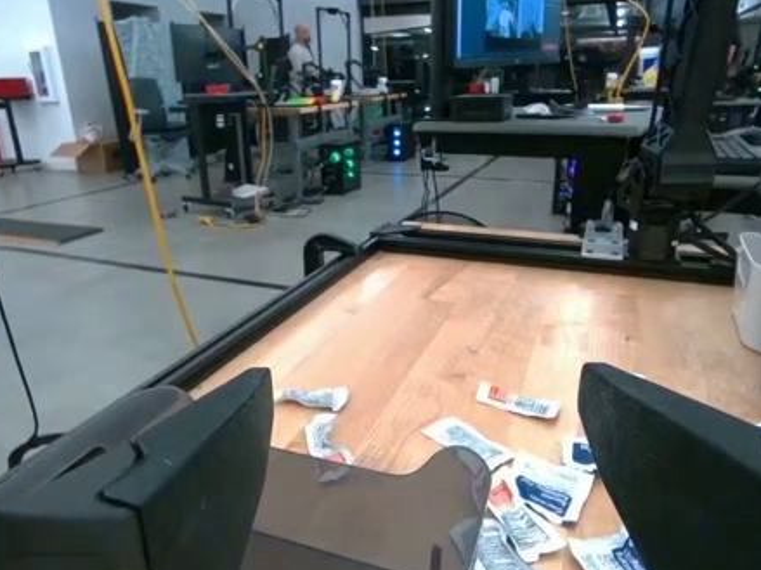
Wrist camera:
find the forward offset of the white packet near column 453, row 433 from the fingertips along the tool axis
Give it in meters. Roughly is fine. 0.24 m
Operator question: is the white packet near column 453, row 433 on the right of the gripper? yes
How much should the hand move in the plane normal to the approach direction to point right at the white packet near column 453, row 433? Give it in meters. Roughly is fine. right: 0.05 m and down: 0.18 m
